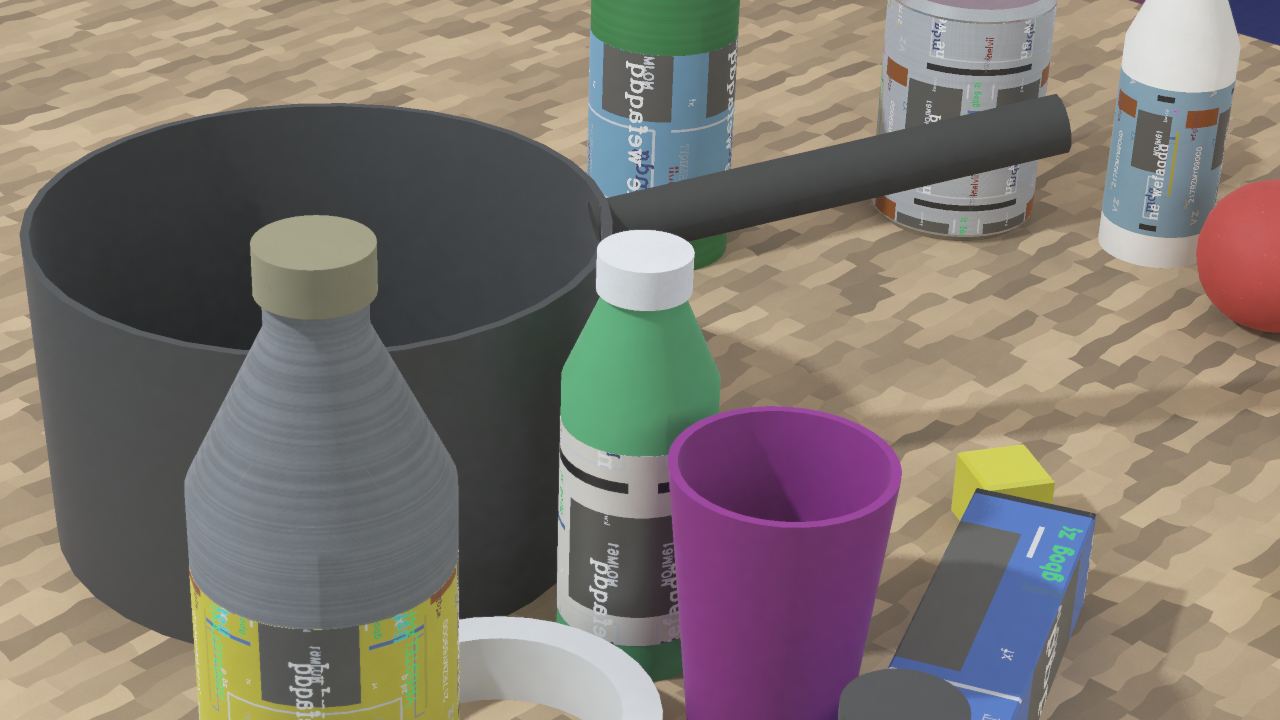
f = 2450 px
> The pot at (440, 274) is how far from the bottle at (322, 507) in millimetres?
The Euclidean distance from the bottle at (322, 507) to the pot at (440, 274) measures 367 mm.
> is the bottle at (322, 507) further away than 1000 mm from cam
No
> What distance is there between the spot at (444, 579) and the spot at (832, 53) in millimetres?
The actual distance between the spot at (444, 579) and the spot at (832, 53) is close to 733 mm.
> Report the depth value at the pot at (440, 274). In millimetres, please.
In this image, the depth of the pot at (440, 274) is roughly 947 mm.
